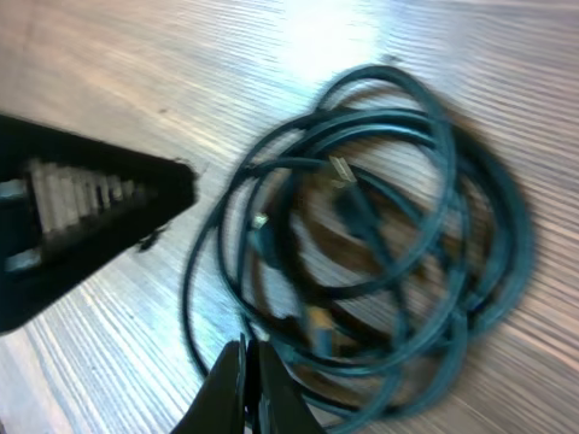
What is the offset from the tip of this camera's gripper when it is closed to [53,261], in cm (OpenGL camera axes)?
(-6.1, 2.1, -1.6)

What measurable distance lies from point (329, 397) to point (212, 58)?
191mm

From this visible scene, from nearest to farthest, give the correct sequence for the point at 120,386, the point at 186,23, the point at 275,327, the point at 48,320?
the point at 275,327 < the point at 186,23 < the point at 120,386 < the point at 48,320

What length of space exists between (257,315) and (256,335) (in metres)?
0.01

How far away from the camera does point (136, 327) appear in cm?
25.3

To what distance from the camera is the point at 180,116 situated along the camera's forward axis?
238 mm

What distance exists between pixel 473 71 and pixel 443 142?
3.1cm

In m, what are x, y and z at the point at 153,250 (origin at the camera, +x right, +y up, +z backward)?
(-0.088, -0.022, -0.247)

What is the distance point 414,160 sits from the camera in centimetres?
16.3

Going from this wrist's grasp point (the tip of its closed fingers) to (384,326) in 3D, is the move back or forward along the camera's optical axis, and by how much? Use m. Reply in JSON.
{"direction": "forward", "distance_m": 0.072}

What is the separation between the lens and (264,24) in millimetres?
205

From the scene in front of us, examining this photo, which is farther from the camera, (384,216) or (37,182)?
(384,216)

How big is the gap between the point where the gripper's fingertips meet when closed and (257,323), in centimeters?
10.2

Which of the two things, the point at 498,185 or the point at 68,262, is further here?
the point at 498,185

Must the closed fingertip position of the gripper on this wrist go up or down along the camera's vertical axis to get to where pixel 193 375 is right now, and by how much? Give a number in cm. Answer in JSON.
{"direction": "down", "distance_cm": 5.8}

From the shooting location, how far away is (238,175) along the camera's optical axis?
0.20m

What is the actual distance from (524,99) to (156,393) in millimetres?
246

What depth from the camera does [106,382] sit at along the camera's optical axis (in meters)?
0.27

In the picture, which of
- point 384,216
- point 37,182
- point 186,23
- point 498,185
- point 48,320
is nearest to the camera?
point 37,182

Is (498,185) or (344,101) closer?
(498,185)

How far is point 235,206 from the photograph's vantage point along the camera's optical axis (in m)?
0.21

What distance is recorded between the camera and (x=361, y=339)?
6.72 inches

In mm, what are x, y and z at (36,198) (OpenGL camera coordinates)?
(-73, 5, -105)

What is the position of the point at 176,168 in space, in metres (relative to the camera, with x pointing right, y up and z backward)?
(-0.041, 0.018, -0.139)

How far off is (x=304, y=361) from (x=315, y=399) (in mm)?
18

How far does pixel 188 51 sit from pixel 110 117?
88 millimetres

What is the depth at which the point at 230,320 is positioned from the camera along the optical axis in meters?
0.21
